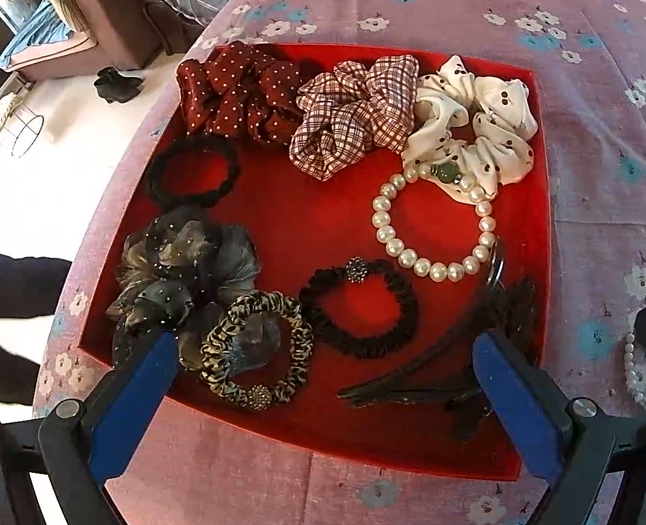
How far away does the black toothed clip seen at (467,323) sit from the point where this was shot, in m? ~0.14 m.
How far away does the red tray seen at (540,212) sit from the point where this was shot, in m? ~0.16 m.
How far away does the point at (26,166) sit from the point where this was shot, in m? ~1.53 m.
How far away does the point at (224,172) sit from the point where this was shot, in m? ~0.23 m.
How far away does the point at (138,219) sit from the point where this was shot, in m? ~0.20 m.
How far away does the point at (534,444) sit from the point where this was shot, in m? ~0.07 m.
